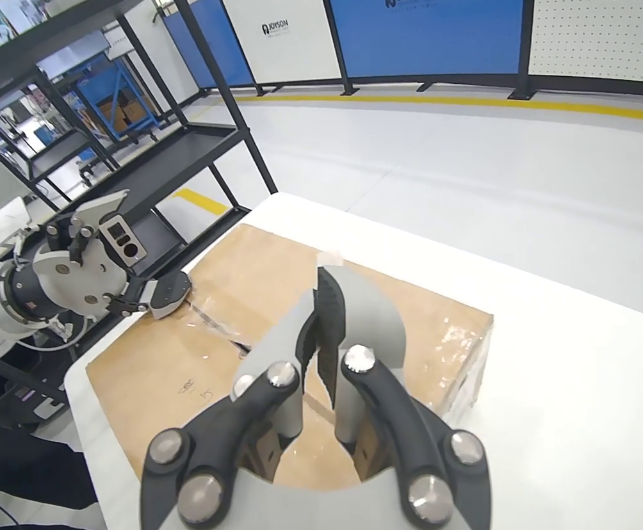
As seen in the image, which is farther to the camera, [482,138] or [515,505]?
[482,138]

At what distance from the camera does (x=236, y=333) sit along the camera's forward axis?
0.284 m

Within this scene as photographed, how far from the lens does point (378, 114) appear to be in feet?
7.139

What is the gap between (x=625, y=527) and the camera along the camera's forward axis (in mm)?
218

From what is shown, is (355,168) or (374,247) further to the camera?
(355,168)

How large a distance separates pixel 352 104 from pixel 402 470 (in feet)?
8.818

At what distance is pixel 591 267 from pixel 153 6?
13.164ft

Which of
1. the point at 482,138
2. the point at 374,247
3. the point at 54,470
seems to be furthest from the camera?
the point at 482,138

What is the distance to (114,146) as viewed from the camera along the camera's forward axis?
2.714 m

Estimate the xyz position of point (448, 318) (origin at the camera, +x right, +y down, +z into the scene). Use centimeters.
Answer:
(9.5, 4.2, 23.0)

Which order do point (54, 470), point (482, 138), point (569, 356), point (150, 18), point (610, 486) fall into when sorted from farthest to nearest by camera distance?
point (150, 18), point (482, 138), point (54, 470), point (569, 356), point (610, 486)

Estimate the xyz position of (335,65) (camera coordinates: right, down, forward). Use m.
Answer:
(0.101, -1.608, 2.502)

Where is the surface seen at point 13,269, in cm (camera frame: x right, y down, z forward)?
(-30.4, 0.5, 29.8)

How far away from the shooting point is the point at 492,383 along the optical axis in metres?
0.326

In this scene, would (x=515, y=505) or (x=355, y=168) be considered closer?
(x=515, y=505)

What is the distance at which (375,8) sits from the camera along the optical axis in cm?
201.0

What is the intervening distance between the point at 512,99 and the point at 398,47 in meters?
0.851

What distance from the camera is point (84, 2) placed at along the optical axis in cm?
52.4

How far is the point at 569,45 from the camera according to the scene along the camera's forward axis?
156.4cm

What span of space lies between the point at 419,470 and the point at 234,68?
12.251 ft

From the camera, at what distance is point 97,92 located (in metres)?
2.552

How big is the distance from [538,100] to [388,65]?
1.062 m

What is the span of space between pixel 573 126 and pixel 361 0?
1567 mm
